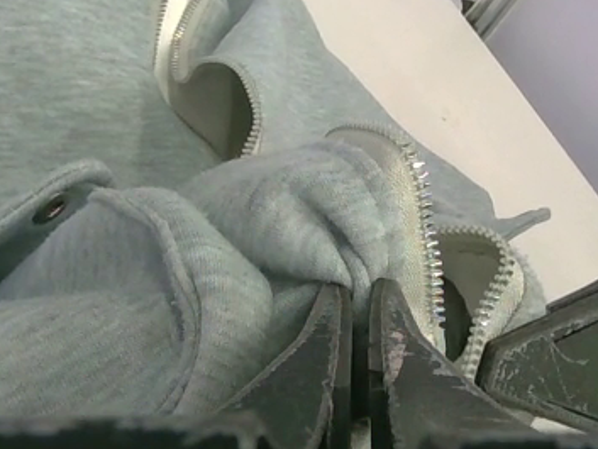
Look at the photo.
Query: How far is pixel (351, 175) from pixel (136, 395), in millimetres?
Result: about 63 mm
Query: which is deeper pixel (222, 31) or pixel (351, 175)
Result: pixel (222, 31)
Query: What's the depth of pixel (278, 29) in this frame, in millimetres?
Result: about 351 mm
